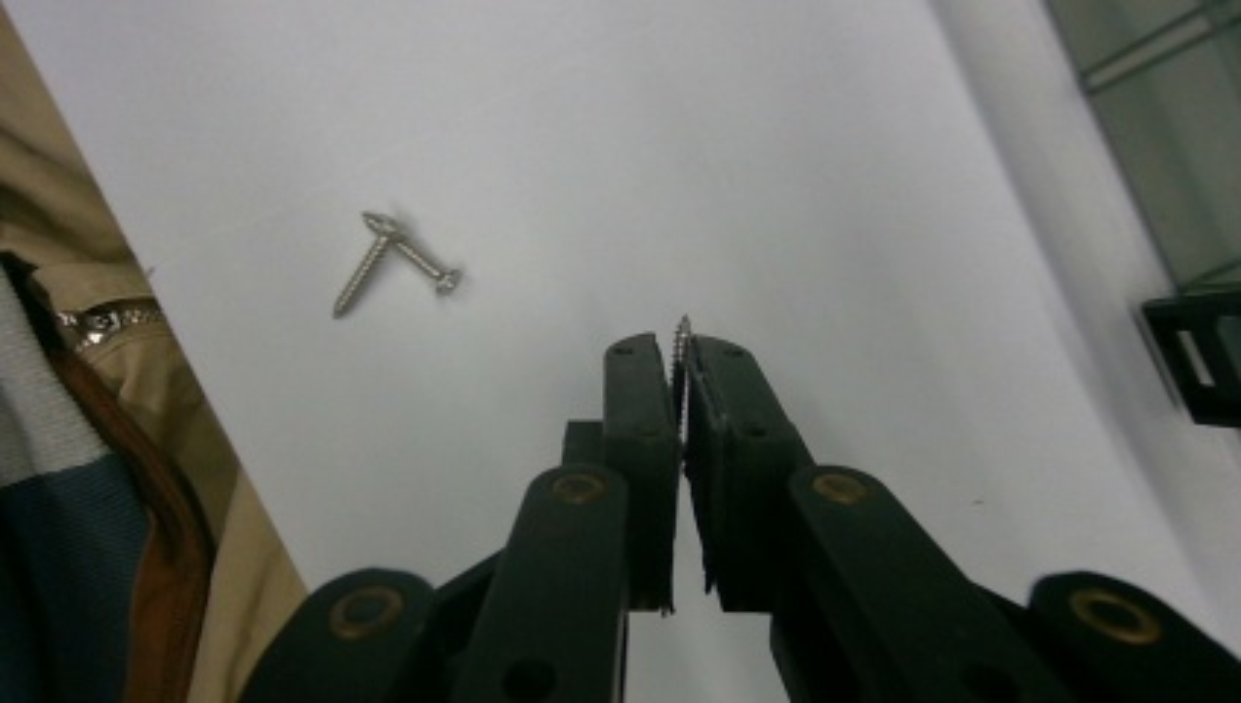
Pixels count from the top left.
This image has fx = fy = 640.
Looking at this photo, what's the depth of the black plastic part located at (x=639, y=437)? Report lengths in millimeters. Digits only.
95
